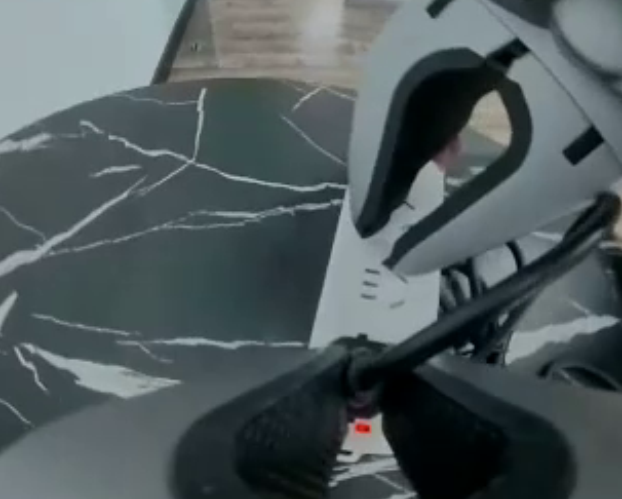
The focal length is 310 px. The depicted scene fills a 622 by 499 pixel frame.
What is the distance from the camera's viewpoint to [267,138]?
20.8cm

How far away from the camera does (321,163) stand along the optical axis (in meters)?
0.203

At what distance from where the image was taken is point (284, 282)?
6.74 inches

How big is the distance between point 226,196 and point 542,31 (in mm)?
177

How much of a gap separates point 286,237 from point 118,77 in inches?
37.65

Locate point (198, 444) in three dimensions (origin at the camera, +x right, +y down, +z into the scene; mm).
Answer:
(-20, 33, 49)

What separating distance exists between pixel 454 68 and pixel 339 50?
1586 mm

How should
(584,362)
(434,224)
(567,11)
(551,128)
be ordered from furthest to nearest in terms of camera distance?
1. (584,362)
2. (434,224)
3. (551,128)
4. (567,11)

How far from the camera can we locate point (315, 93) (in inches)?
8.98

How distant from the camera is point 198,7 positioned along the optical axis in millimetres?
1411

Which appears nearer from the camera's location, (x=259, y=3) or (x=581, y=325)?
(x=581, y=325)

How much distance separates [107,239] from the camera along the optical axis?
17.3cm

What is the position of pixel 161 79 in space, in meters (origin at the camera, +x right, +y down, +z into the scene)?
(-0.642, -0.677, 1.122)

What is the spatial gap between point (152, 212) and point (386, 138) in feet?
0.477

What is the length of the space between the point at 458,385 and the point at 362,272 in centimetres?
8.2

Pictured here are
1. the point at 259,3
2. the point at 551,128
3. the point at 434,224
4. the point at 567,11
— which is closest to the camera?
the point at 567,11

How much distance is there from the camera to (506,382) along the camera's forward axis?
6.5 cm

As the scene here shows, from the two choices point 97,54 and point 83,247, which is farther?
point 97,54

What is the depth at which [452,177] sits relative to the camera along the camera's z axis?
20.7 centimetres

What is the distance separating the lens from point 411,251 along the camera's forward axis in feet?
0.393

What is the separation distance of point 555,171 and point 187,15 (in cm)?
186.1

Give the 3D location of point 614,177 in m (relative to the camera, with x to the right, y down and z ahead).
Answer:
(0.084, -0.017, 0.061)
